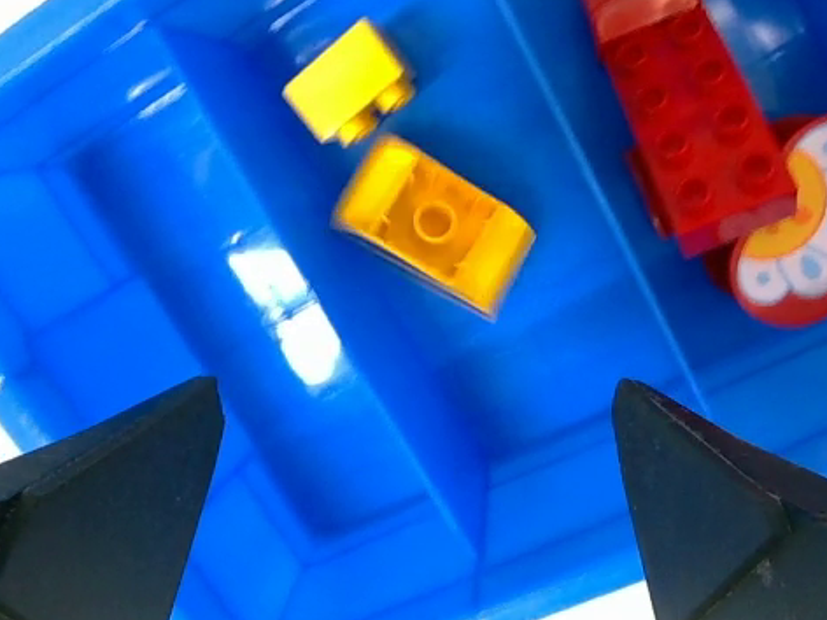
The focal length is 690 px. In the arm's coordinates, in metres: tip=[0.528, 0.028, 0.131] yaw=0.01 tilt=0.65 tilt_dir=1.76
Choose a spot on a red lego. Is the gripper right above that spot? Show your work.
Red lego: at (708, 163)
Going straight down, the gripper lands at: (460, 304)
Offset right in the image: about 0.070 m
Offset up in the image: about 0.048 m
Image right, in the arm's axes = (cos(yaw), sin(yaw)) = (cos(0.01), sin(0.01)) = (1.000, 0.010)
Image up, in the arm's axes = (-sin(yaw), cos(yaw)) = (-0.010, 1.000)
Move = offset right * image right + offset up * image up = 0.070 * (1.000, 0.010) + 0.048 * (-0.010, 1.000) = (0.070, 0.049) m
Goal = tip + move = (0.528, 0.028) + (0.070, 0.049) = (0.598, 0.077) m
Length of the move = sqrt(0.070^2 + 0.049^2) = 0.085 m
Lined up (within 0.02 m)? 0.085 >= 0.02, so no
